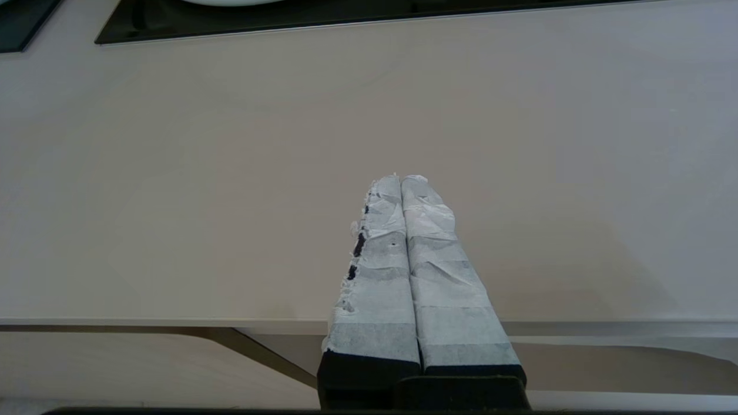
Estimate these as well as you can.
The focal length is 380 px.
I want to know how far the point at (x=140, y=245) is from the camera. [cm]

about 25.0cm

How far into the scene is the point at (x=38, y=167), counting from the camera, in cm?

about 30.1cm

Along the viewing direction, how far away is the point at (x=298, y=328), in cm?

about 21.2cm

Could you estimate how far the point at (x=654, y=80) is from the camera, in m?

about 0.285m

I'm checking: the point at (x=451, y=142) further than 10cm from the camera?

yes

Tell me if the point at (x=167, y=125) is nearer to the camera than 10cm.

no

